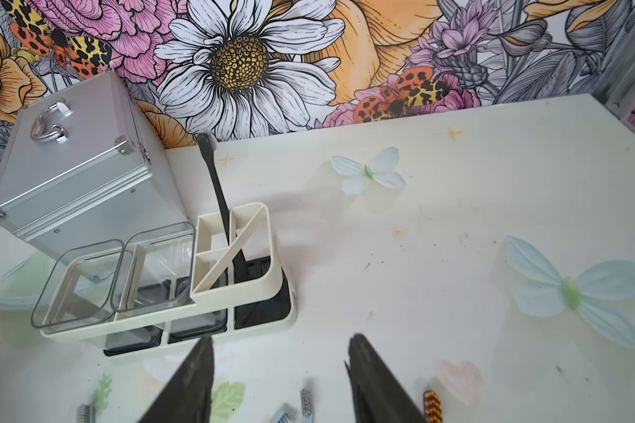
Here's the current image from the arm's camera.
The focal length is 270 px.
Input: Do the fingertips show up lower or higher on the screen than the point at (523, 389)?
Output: higher
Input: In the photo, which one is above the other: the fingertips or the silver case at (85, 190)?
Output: the silver case at (85, 190)
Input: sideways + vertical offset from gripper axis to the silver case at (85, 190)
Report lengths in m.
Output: 0.226 meters left and 0.052 meters down
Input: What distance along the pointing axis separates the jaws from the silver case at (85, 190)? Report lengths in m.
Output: ~0.216 meters
